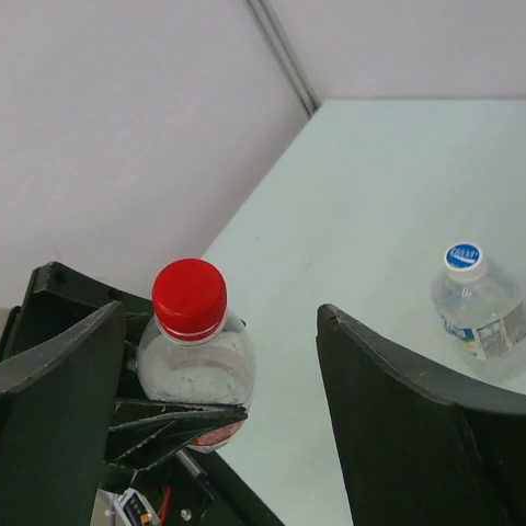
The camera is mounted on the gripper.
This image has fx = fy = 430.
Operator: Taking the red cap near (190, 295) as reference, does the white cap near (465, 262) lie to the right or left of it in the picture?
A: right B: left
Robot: A
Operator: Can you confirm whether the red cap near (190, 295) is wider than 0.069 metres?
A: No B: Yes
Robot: A
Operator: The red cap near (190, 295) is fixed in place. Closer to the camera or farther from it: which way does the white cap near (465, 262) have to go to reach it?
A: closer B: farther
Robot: A
